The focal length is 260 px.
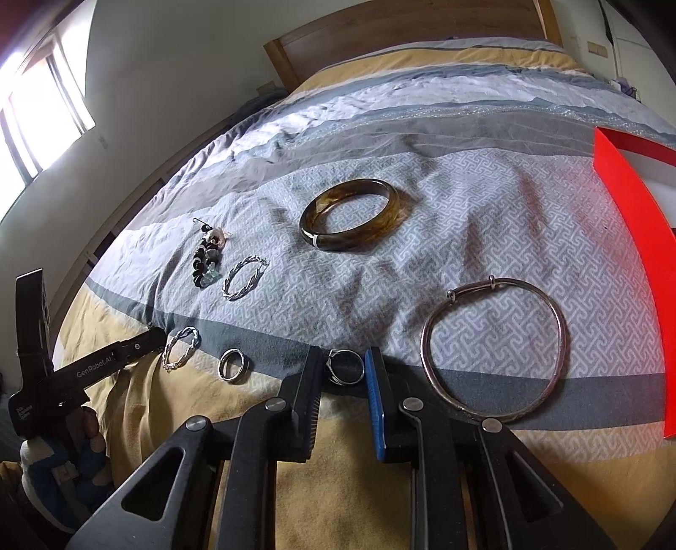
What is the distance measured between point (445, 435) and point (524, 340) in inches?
2.40

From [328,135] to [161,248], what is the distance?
1.022 ft

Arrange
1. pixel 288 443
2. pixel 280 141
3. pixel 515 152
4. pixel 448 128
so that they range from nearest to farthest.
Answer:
1. pixel 288 443
2. pixel 515 152
3. pixel 448 128
4. pixel 280 141

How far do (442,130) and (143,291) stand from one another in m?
0.408

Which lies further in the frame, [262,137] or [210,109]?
[210,109]

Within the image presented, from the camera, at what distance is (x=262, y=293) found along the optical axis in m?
0.162

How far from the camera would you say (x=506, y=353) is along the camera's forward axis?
9.2 centimetres

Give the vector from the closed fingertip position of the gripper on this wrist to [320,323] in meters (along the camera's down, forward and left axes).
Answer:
(-0.019, 0.003, 0.013)

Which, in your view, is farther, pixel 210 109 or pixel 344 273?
pixel 210 109

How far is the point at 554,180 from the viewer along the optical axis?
132mm

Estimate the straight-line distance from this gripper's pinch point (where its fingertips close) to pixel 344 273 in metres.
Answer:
0.049

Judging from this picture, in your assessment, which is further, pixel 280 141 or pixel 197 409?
pixel 280 141

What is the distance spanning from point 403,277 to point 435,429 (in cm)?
8.3

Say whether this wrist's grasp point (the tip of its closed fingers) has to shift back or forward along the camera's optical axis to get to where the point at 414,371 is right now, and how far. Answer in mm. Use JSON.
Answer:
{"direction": "back", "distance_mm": 25}

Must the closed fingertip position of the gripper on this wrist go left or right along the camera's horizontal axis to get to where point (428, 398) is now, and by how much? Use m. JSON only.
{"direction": "right", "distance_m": 0.033}

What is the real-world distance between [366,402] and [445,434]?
45 mm

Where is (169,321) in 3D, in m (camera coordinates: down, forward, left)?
(0.030, 0.196, 0.158)

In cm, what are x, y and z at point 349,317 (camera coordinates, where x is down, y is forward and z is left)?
(1.5, 12.9, -0.2)

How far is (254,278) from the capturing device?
175 millimetres

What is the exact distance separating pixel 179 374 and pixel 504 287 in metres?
0.206

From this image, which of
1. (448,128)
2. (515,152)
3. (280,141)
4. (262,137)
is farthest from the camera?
(262,137)

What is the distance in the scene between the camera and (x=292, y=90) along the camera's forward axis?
140.5 cm

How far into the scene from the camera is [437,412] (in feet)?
0.239

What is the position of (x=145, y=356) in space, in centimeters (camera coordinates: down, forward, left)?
(6.3, 18.2, 18.3)

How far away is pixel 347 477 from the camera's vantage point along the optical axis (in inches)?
3.18

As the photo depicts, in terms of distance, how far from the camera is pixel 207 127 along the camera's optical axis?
1.374 metres

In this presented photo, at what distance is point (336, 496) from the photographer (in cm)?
7.6
